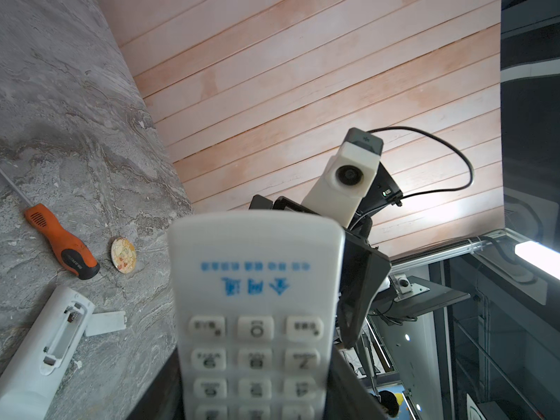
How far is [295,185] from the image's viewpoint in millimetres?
788

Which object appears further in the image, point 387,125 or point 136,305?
point 387,125

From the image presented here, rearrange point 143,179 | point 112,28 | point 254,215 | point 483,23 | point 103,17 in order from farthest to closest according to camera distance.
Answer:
point 483,23
point 112,28
point 103,17
point 143,179
point 254,215

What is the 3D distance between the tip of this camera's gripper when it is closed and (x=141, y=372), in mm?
362

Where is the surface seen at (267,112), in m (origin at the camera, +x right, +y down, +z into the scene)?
(-0.042, -0.268, 0.706)

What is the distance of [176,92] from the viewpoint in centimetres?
65.9

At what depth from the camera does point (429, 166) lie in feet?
2.64

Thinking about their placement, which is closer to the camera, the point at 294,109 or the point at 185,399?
the point at 185,399

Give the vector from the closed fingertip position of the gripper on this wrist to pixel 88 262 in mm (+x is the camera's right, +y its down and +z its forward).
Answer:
(-231, 8, 177)

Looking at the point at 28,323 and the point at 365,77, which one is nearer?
the point at 28,323

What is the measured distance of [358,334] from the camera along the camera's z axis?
17.4 centimetres

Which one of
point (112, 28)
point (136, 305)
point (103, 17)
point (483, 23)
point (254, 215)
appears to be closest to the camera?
point (254, 215)

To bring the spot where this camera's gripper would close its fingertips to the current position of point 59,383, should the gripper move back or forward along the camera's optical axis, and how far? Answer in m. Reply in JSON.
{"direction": "forward", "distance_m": 0.116}

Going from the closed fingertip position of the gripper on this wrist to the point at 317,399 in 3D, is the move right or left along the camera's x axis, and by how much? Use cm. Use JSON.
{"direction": "right", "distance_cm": 2.4}

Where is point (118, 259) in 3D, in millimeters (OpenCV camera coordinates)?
(-256, 72, 343)

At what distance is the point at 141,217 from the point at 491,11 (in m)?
0.97

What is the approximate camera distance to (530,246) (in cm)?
74.8

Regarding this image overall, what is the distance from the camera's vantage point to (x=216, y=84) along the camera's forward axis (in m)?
0.67

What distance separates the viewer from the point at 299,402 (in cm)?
7.5

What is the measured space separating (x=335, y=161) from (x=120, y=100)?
0.53 metres

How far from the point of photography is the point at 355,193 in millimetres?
208

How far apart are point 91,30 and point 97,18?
0.212 ft

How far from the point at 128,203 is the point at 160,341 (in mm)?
243

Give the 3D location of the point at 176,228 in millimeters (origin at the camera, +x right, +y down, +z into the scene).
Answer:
(-29, 5, 62)

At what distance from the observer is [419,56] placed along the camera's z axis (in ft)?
2.29

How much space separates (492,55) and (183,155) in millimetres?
899

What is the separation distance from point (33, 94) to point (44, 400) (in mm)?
354
